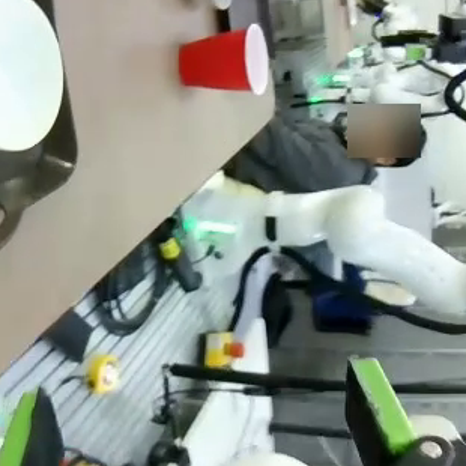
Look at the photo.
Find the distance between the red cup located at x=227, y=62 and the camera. 0.710 metres.
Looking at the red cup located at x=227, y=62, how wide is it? 0.076 metres.
